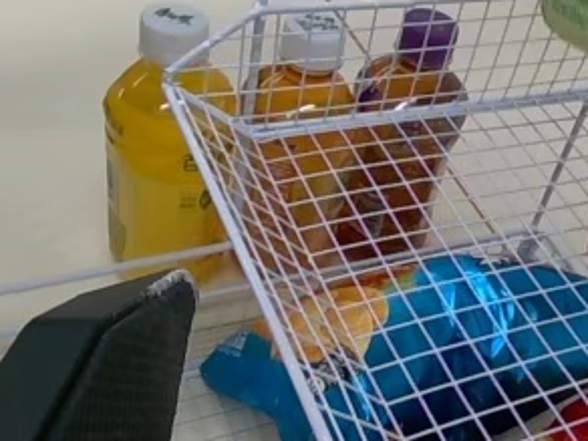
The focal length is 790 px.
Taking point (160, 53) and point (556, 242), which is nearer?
point (160, 53)

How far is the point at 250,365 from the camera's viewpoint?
0.343 m

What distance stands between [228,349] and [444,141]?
0.145 metres

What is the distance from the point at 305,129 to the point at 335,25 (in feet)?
0.238

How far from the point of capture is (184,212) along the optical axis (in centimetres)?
37.9

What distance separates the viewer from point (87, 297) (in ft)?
0.288

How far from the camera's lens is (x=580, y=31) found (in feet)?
0.861

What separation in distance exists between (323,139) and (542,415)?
14.8 cm

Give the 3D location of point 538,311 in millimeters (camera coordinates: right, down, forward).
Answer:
(104, 38, 324)

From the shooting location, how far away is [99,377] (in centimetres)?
7.4

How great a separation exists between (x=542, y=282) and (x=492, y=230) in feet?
0.517

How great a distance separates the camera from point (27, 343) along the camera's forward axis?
0.077m

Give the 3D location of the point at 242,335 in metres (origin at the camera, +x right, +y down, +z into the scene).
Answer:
(-0.022, 0.052, 0.364)

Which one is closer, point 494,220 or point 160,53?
point 160,53

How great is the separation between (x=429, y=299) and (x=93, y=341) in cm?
25.0

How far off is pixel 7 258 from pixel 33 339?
377mm

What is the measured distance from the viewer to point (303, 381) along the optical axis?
192 mm

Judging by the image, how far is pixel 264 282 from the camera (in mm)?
235

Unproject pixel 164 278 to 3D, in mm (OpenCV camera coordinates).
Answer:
(-15, 7, 96)

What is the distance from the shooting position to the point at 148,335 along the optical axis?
0.087m
